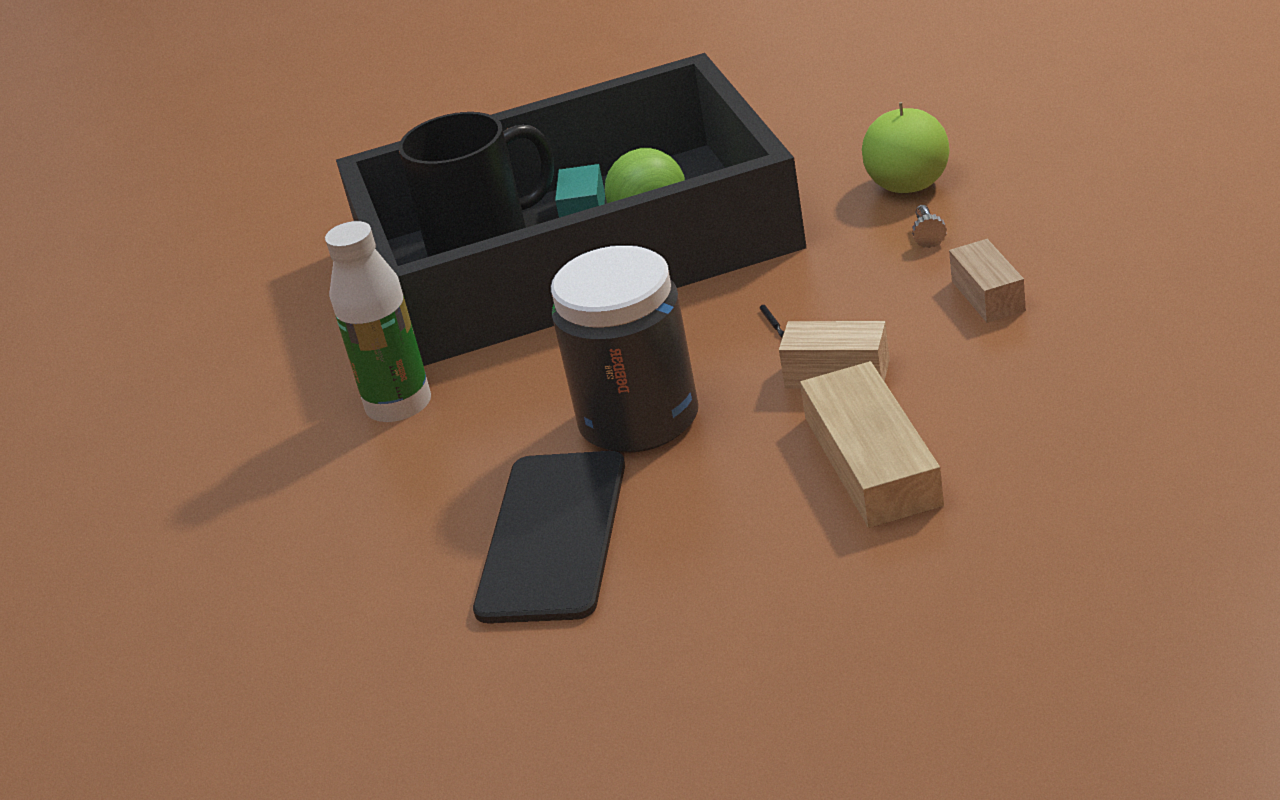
Determine whether the surface at (496, 546) is positioned at a distance of less than 50 cm from the camera. Yes or no? -> no
Determine whether the jar located at (624, 349) is positioned at a distance of less than 90 cm from the camera. Yes or no? -> no
Determine whether the block located at (987, 280) is positioned at a distance of less than 200 cm from the camera. Yes or no? -> yes
Determine whether the surface at (549, 537) is positioned at a distance of less than 60 cm from the camera. Yes or no? -> no
